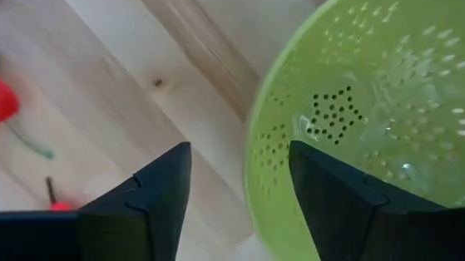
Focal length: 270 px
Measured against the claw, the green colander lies right.
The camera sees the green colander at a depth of 6.4 inches.
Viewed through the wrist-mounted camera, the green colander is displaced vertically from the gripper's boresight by 0.4 inches up.
